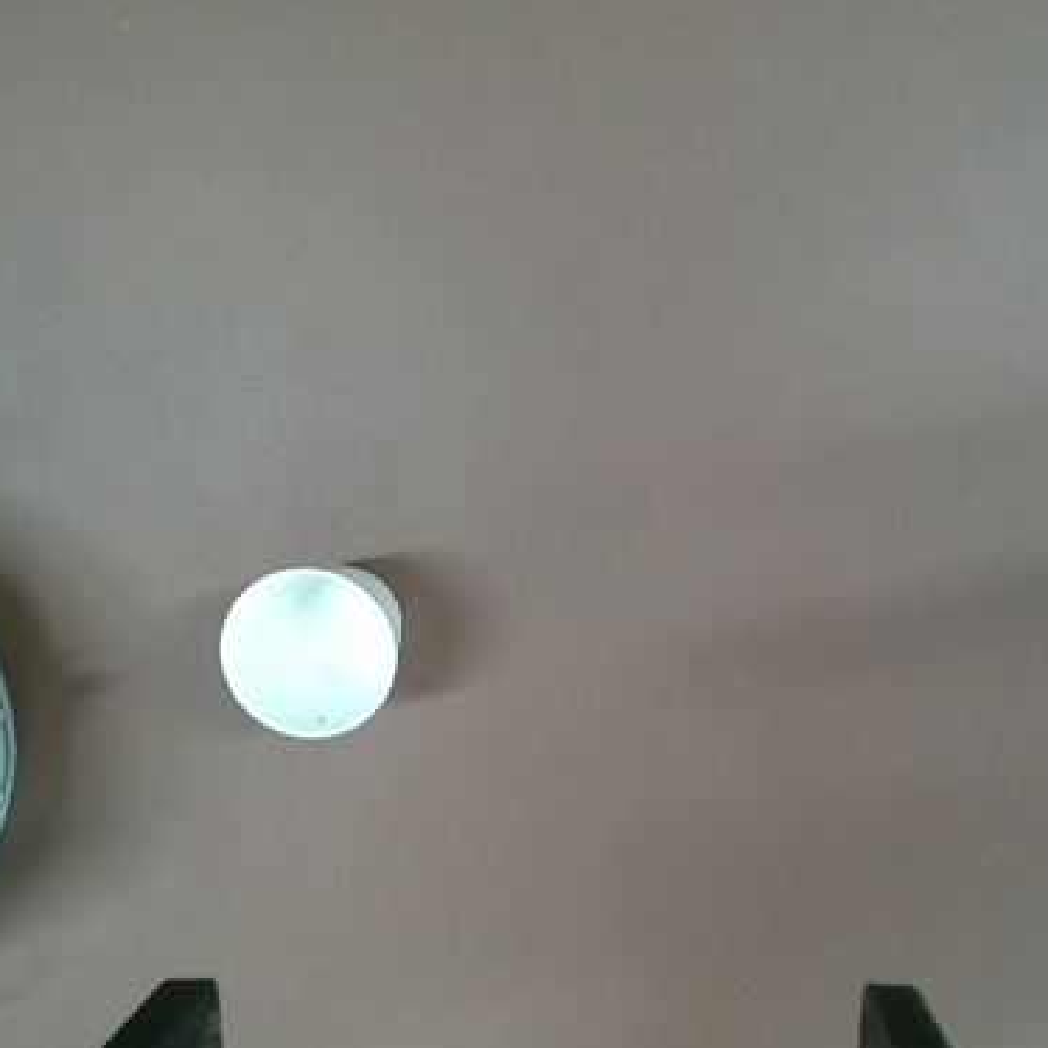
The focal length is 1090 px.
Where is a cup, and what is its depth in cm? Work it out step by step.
Pixel: (309, 634)
Opposite edges: (219, 652), (396, 652)
Size in the image = 396 - 219 = 177 px
Physical size ≈ 7.8 cm
Distance from the camera = focal length × physical size / size in the image = 1090 × 7.8 / 177 = 48.0 cm
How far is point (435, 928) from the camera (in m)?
0.592
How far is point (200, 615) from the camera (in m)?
0.556
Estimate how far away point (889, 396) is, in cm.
54.7
